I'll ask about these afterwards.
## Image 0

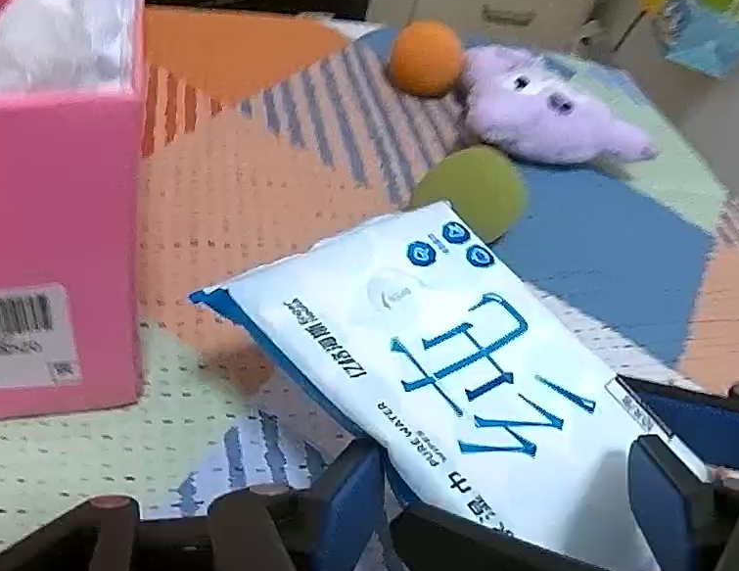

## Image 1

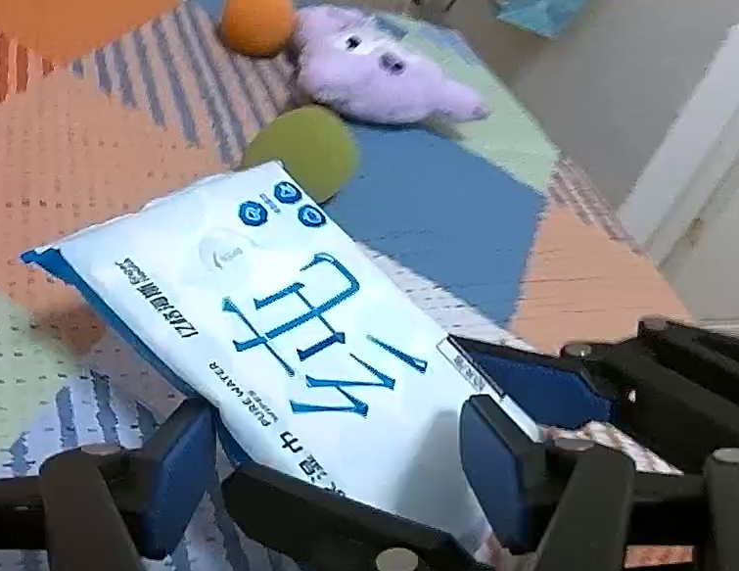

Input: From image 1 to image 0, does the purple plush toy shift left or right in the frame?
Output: right
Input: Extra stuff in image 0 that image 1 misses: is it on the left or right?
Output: left
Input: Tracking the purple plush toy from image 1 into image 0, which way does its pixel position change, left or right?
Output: right
